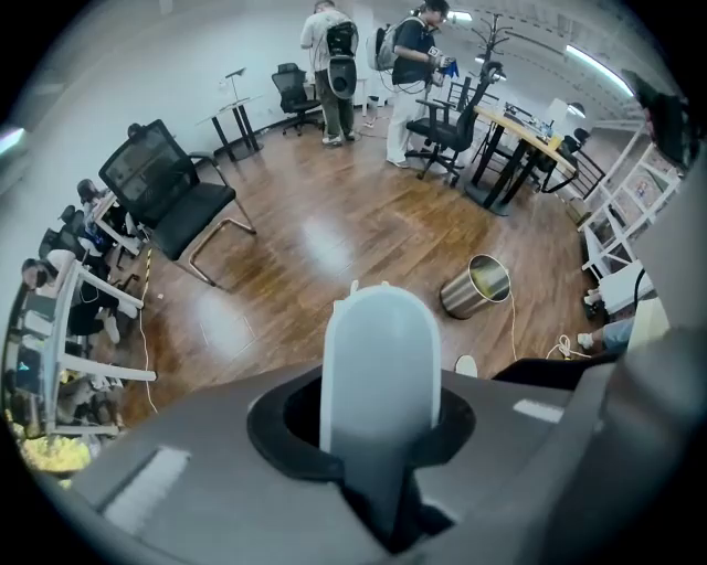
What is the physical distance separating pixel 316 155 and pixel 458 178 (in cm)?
152.8

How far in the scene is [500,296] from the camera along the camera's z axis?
24.75 inches

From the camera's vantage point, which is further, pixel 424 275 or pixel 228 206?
pixel 228 206

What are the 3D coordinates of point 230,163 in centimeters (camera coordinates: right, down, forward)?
(-172.4, -154.5, 170.0)

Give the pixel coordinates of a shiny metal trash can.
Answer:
(478,288)

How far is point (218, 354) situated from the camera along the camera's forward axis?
728 millimetres

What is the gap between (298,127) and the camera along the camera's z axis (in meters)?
2.049

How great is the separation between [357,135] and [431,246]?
2017mm

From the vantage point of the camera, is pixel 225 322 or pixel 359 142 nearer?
pixel 225 322

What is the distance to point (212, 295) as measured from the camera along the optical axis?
2.893 ft

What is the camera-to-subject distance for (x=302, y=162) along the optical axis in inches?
60.62

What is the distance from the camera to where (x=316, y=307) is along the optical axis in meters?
0.859

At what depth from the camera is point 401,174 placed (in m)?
1.413

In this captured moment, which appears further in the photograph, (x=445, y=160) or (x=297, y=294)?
(x=445, y=160)

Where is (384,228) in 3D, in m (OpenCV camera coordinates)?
(0.191, -0.323, 1.097)

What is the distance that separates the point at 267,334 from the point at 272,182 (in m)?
1.390

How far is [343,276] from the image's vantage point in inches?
36.96

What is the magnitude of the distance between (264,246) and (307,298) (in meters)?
0.504
